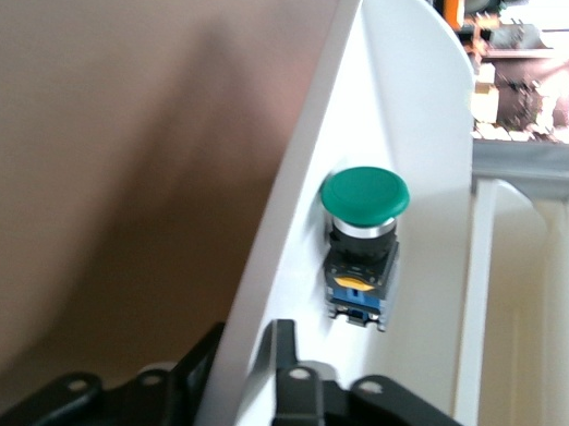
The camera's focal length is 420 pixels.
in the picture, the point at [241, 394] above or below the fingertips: below
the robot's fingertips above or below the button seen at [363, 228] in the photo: below
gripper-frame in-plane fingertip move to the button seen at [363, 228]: right: 50 mm, up: 39 mm
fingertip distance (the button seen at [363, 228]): 73 mm
